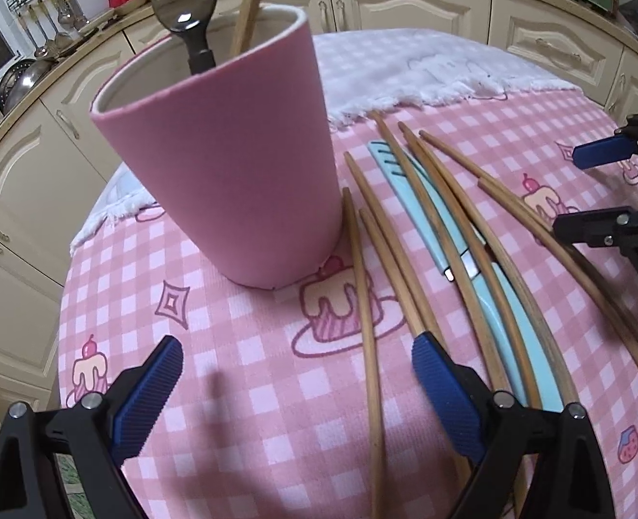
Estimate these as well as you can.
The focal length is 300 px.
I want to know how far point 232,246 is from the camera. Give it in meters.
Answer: 0.115 m.
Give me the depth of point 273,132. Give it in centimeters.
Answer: Around 7.9 cm.
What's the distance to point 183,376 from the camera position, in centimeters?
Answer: 13.1 cm or so.
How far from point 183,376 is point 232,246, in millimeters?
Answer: 74 mm
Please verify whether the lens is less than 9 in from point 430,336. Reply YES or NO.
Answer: YES
